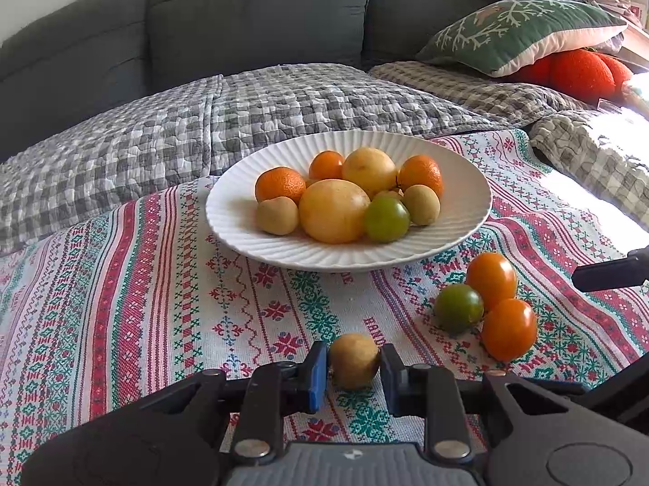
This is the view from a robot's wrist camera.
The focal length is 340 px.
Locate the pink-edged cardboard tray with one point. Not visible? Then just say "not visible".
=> not visible
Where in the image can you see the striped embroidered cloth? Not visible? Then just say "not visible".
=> (x=150, y=280)
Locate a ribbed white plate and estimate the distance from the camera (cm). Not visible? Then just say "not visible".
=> (x=236, y=230), 20.6 cm
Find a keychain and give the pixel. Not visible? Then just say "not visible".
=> not visible
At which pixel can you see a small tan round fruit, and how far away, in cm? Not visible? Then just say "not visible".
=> (x=354, y=360), 14.1 cm
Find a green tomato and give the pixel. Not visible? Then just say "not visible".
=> (x=458, y=307)
